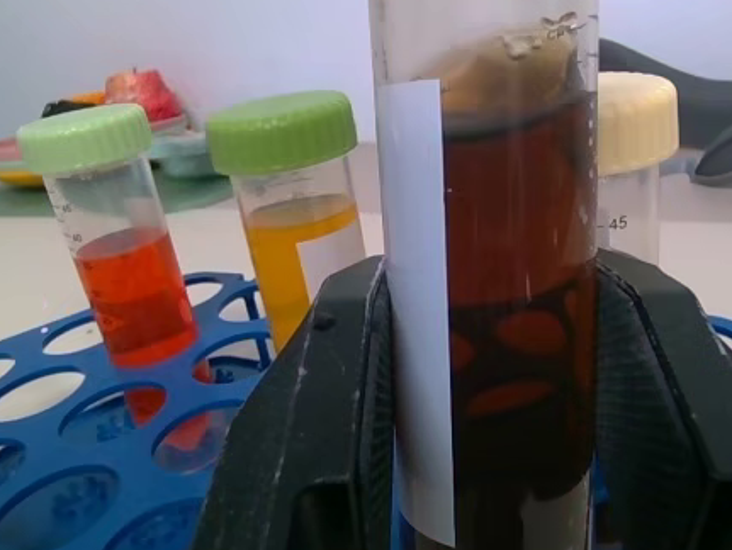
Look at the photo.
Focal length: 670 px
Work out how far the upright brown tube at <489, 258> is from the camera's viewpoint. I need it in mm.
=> About 71mm from the camera.
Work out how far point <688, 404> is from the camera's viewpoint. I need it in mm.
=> About 60mm from the camera.
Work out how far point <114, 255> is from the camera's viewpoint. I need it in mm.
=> About 201mm from the camera.
